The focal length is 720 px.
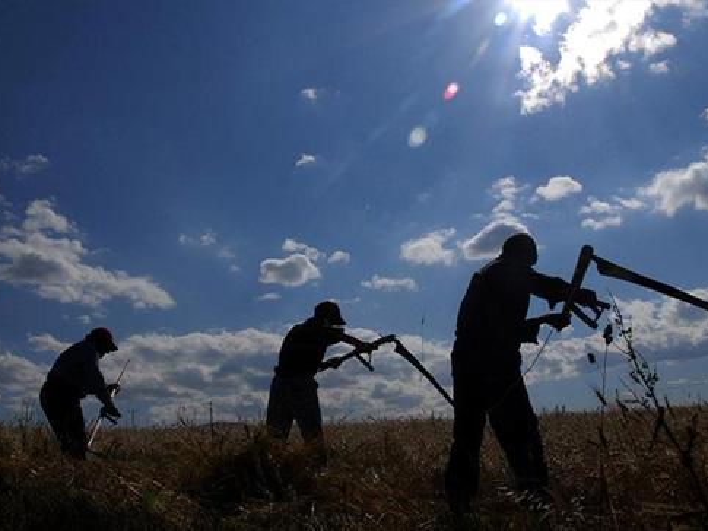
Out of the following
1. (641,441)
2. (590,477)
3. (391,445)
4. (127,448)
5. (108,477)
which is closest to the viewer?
(641,441)

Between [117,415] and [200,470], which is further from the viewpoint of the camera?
[117,415]

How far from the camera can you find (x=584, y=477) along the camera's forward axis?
4.73 meters

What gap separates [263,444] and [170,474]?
772mm

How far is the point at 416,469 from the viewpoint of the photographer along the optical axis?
6410mm

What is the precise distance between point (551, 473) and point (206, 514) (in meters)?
2.81

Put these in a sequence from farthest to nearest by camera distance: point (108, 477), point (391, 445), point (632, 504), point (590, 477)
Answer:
point (391, 445), point (108, 477), point (590, 477), point (632, 504)

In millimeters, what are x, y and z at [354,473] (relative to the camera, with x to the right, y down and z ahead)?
(1, 1594, 5517)

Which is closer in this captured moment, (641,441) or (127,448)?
(641,441)

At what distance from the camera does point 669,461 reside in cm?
312

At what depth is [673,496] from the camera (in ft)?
10.4

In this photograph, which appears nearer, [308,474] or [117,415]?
[308,474]

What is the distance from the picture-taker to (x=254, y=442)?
578cm

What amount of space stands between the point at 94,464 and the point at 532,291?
3.77m

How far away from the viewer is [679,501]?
312cm

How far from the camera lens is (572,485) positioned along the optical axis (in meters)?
4.87

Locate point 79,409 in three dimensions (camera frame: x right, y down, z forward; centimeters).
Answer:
(-326, 171, 865)

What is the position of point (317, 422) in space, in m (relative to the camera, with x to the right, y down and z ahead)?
(-0.42, 1.82, 8.38)

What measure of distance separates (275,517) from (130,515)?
96cm

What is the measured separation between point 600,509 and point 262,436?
3063mm

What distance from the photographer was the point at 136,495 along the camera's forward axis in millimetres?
4984

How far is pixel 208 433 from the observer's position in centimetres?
817

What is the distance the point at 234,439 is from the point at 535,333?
9.02 ft
